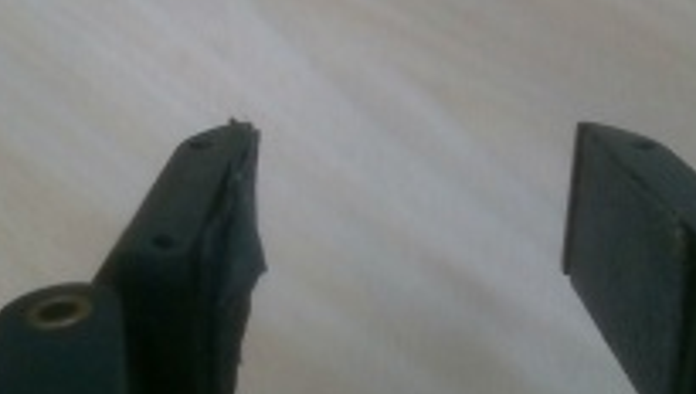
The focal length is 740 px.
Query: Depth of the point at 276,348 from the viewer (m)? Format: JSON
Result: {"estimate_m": 0.15}
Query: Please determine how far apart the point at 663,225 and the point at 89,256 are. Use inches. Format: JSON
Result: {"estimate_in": 5}
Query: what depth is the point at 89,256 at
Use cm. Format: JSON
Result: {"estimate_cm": 16}
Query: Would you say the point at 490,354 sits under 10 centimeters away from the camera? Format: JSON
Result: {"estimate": false}
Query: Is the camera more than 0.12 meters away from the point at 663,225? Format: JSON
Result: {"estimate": false}
